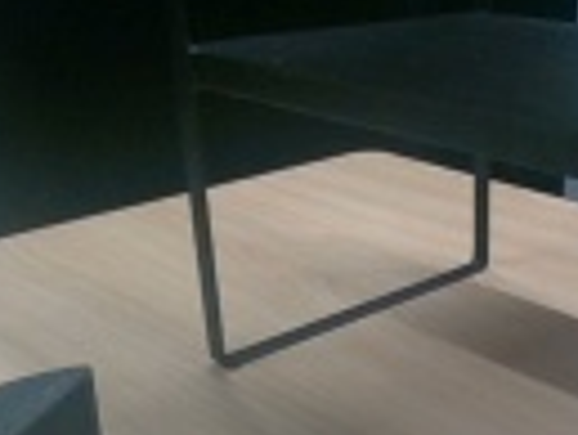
Pixel (526, 356) appears at a camera distance of 54.4 centimeters.
The additional distance from the camera to pixel (396, 2), beyond pixel (468, 69), is 147.5 centimeters.
Pixel (365, 199) sits 86.0 centimeters from the camera.
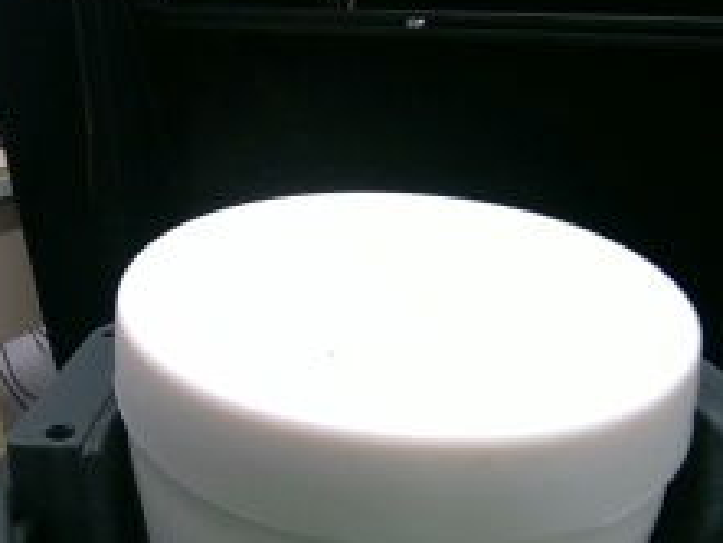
Pixel (394, 338) appears at a camera distance of 6.8 centimeters.
The additional distance from the camera to pixel (103, 302), beyond pixel (633, 188), is 35.8 centimeters.
Pixel (420, 541) sits 5.7 centimeters from the camera.
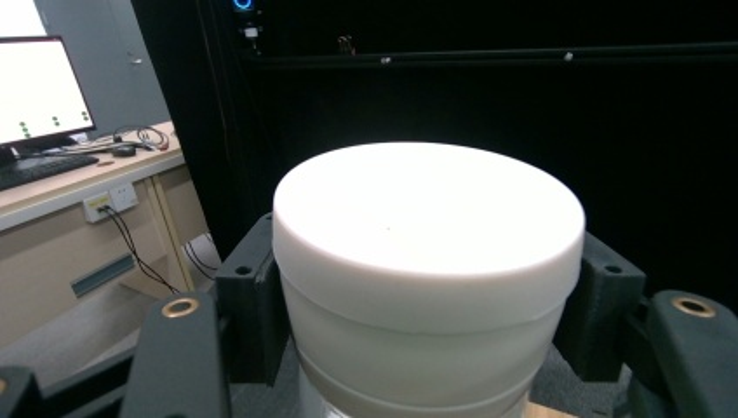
Pixel (174, 180) appears at a camera distance of 148.7 centimeters.
The additional distance from the camera to pixel (199, 265), beyond pixel (192, 30), is 55.6 centimeters.
Pixel (507, 51) sits 94.4 centimeters from the camera.
